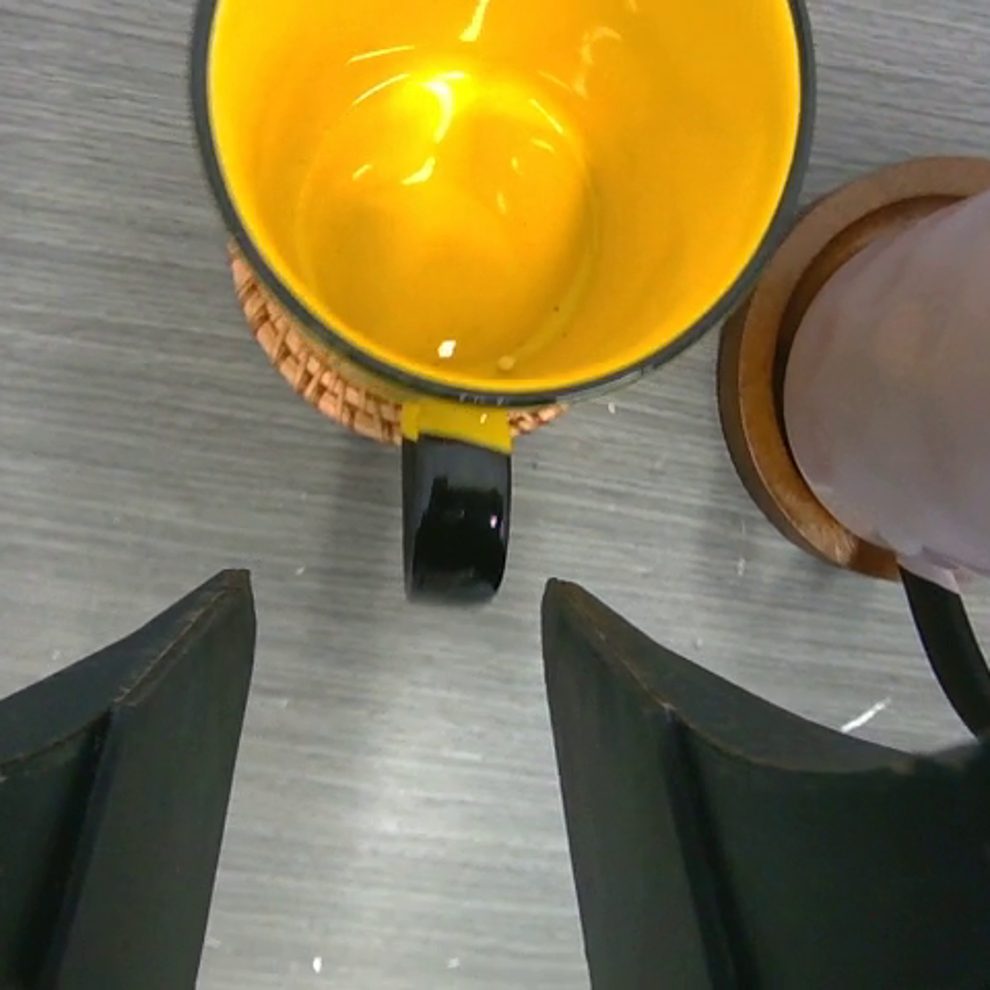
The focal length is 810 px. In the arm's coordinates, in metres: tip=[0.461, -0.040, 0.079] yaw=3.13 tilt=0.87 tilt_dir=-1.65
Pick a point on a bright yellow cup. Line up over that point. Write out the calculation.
Bright yellow cup: at (504, 201)
Where the gripper would land: (395, 590)
Gap right in the image ≈ 0.027 m
Gap up in the image ≈ 0.086 m
Image right, in the arm's axes = (cos(yaw), sin(yaw)) = (cos(3.13), sin(3.13)) = (-1.000, 0.012)
Image up, in the arm's axes = (-sin(yaw), cos(yaw)) = (-0.012, -1.000)
Move = gap right * image right + gap up * image up = 0.027 * (-1.000, 0.012) + 0.086 * (-0.012, -1.000) = (-0.028, -0.086) m
Goal = tip + move = (0.461, -0.040) + (-0.028, -0.086) = (0.433, -0.126) m
Distance to move = sqrt((-0.028)^2 + (-0.086)^2) = 0.090 m
Lined up already (within 0.02 m)? 0.090 >= 0.02, so no
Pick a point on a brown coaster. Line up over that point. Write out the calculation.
Brown coaster: at (894, 196)
Where the gripper would land: (395, 590)
Gap right in the image ≈ 0.127 m
Gap up in the image ≈ 0.093 m
Image right, in the arm's axes = (cos(yaw), sin(yaw)) = (cos(3.13), sin(3.13)) = (-1.000, 0.012)
Image up, in the arm's axes = (-sin(yaw), cos(yaw)) = (-0.012, -1.000)
Move = gap right * image right + gap up * image up = 0.127 * (-1.000, 0.012) + 0.093 * (-0.012, -1.000) = (-0.128, -0.091) m
Goal = tip + move = (0.461, -0.040) + (-0.128, -0.091) = (0.333, -0.131) m
Distance to move = sqrt((-0.128)^2 + (-0.091)^2) = 0.157 m
Lined up already (within 0.02 m)? 0.157 >= 0.02, so no
